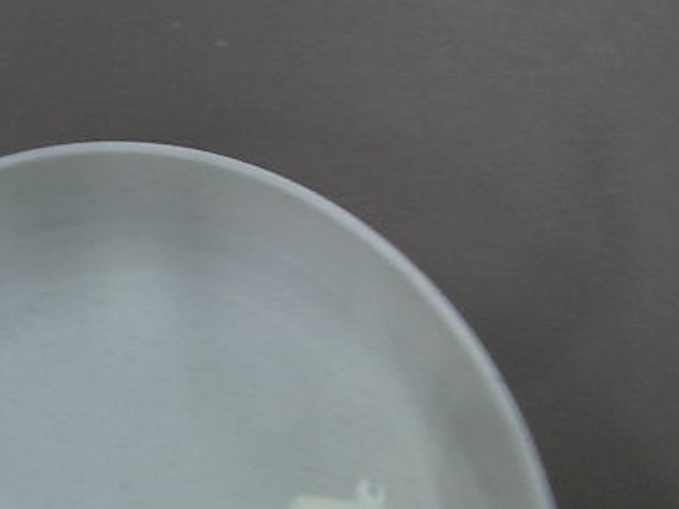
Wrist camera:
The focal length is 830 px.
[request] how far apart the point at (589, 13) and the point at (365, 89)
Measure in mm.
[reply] They're about 61 millimetres apart.
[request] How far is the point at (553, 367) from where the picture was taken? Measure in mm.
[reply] It's roughly 203 millimetres from the lens.
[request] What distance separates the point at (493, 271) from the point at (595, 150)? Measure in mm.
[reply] It's about 40 millimetres.
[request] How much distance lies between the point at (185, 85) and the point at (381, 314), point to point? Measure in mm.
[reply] My estimate is 86 millimetres.
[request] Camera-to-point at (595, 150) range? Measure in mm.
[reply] About 216 millimetres from the camera.
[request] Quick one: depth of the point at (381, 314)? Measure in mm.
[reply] Roughly 198 millimetres from the viewpoint.
